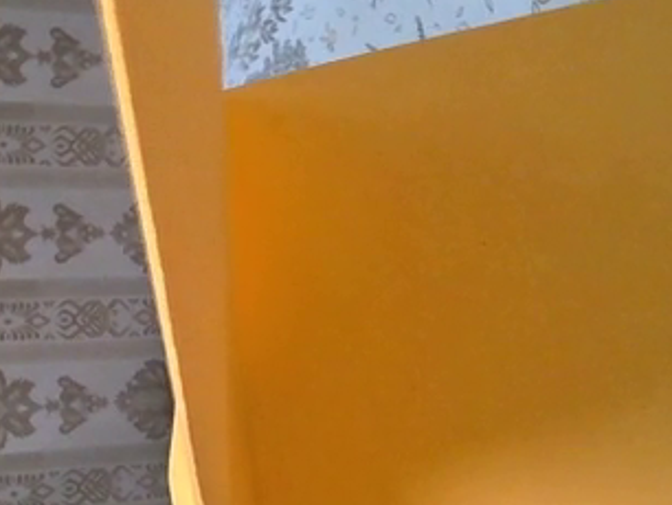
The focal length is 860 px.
The depth of the wings at (569,326) is 15.2 cm.
The distance between the lens and the spot at pixel (387,407) is 15.0 cm.
Looking through the camera, the spot at pixel (602,462) is about 15.0 cm away.
The spot at pixel (34,203) appears at a camera distance of 67.4 cm.
The segment joining the spot at pixel (372,266) and the wings at (569,326) has a length of 3.5 cm.
The distance separating the spot at pixel (605,209) and the spot at pixel (624,416) is roughly 3.5 cm.
